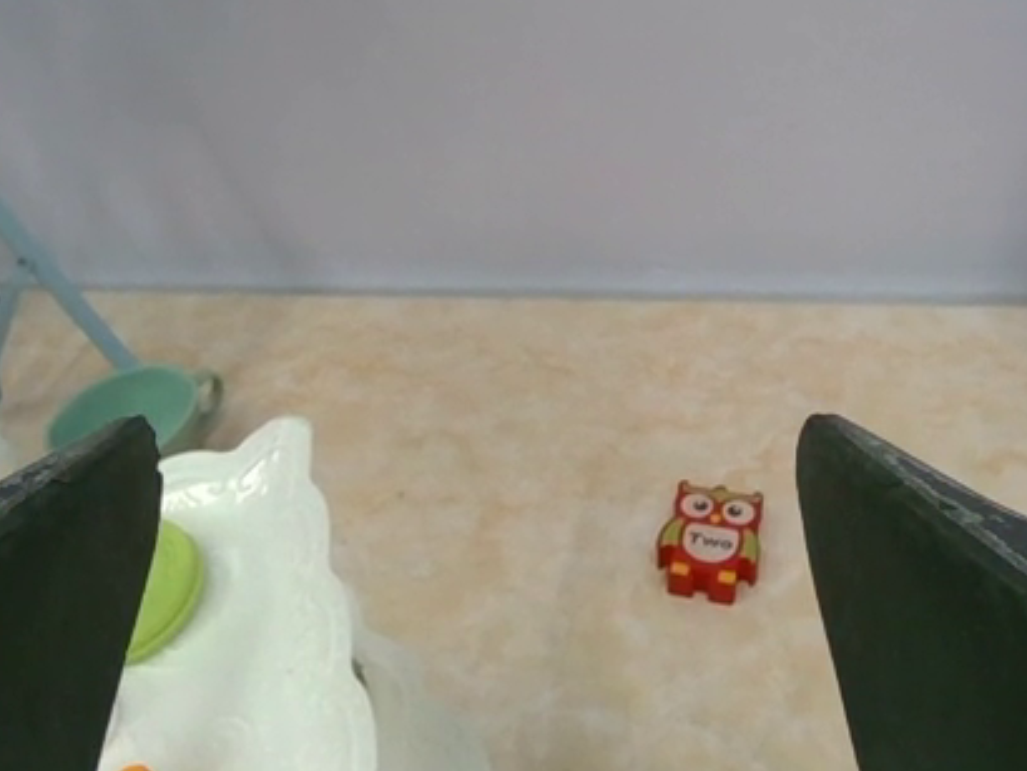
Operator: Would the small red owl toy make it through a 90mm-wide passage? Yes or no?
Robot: Yes
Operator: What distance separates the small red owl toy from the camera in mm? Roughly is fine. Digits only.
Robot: 587
